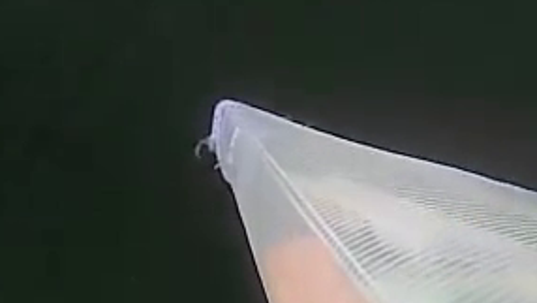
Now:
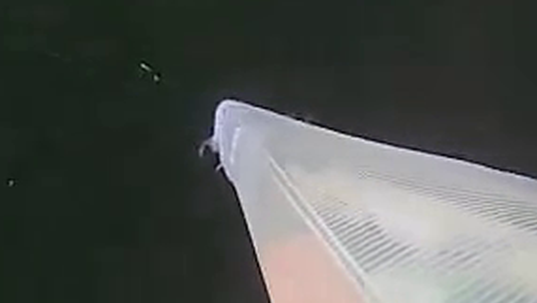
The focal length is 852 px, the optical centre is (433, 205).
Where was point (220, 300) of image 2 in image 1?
out of view
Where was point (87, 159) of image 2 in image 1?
[214, 286]
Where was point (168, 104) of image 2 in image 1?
hidden
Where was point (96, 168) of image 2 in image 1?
[220, 296]
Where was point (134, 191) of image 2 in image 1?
out of view
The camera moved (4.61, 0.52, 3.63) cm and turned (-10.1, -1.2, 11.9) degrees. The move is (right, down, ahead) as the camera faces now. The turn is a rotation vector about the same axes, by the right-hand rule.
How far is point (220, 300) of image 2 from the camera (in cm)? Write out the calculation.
In image 1: out of view, so can't triangulate
Estimated depth ≈ 31.6 cm
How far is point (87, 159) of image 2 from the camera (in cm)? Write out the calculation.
In image 1: (214, 286)
Lens distortion: small
Without the rotation = (214, 286) rotated by (10.1, 1.2, -11.9) degrees = (240, 178)
Shift in x = 240 − 87 = 153 px
Pixels from centre = 240 − 433 = -193 px
Depth = (focal length × move right − pixels from centre × move ahead) ÷ shift = (852 × 4.61 − (-193) × 3.63) ÷ 153 = (3927.72 − (-700.59)) ÷ 153 = 4628.31 ÷ 153 = 30.3 cm
